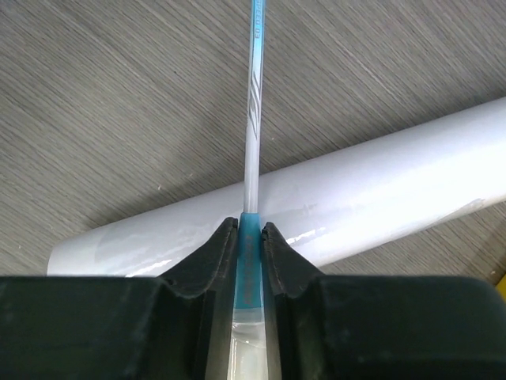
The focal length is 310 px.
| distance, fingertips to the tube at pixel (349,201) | 0.06m |
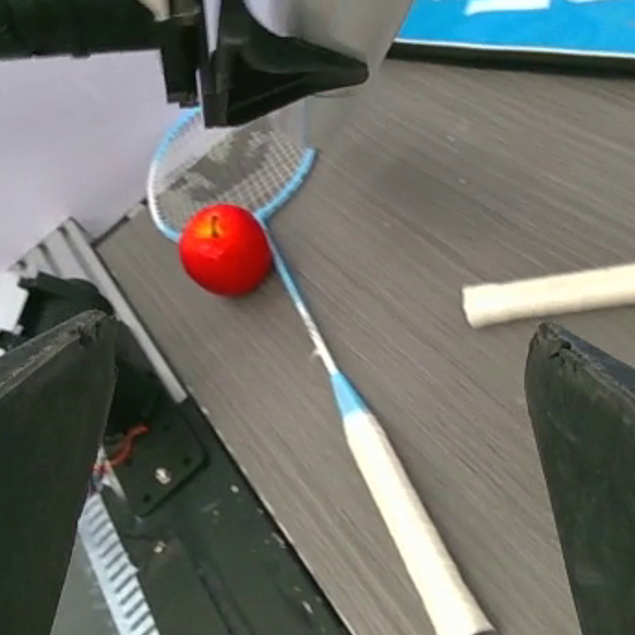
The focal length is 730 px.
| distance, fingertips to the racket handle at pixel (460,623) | 0.31m |
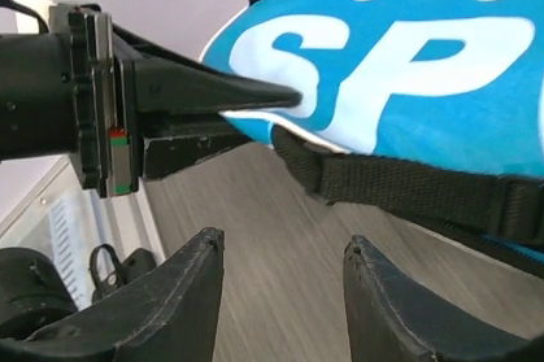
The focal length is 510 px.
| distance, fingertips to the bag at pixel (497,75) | 0.11m |
